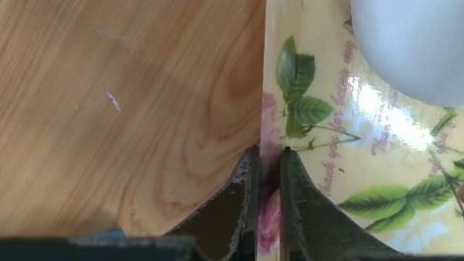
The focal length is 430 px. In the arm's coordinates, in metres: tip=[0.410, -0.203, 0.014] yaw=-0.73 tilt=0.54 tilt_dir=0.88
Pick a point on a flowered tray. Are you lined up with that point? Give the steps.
Flowered tray: at (392, 150)
Where the gripper would land: (271, 153)
Gap right in the image ≈ 0.043 m
Gap up in the image ≈ 0.003 m
Image right, in the arm's axes = (cos(yaw), sin(yaw)) = (cos(-0.73), sin(-0.73)) = (0.745, -0.667)
Image up, in the arm's axes = (-sin(yaw), cos(yaw)) = (0.667, 0.745)
Move = gap right × image right + gap up × image up = 0.043 × (0.745, -0.667) + 0.003 × (0.667, 0.745) = (0.034, -0.026) m
New position = tip + move = (0.410, -0.203) + (0.034, -0.026) = (0.444, -0.229) m
Distance to move = √(0.034² + (-0.026)²) = 0.043 m
Lined up (within 0.02 m)? 0.043 ≥ 0.02, so no
